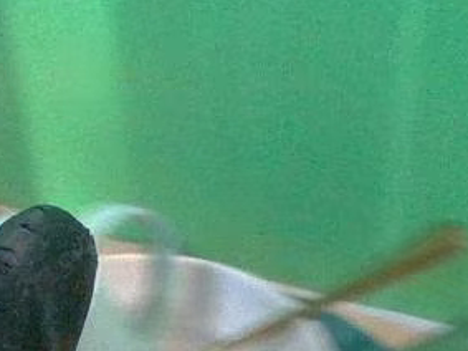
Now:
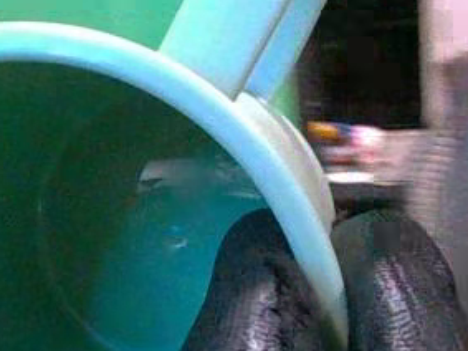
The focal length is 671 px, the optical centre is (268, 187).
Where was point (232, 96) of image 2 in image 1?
moved
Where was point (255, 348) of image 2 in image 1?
moved
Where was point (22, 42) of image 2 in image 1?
moved
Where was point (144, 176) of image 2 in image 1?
out of view
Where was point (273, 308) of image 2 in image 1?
on the gripper
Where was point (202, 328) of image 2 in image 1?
on the gripper
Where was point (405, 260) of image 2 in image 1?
on the gripper
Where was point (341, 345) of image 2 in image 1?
on the gripper
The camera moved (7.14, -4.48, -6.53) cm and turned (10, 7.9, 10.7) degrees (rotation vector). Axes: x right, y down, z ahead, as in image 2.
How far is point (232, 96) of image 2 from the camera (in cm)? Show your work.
In image 1: it moved, so can't triangulate
Depth ≈ 8.1 cm
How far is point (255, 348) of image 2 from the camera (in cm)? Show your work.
In image 1: it moved, so can't triangulate
Depth ≈ 6.3 cm
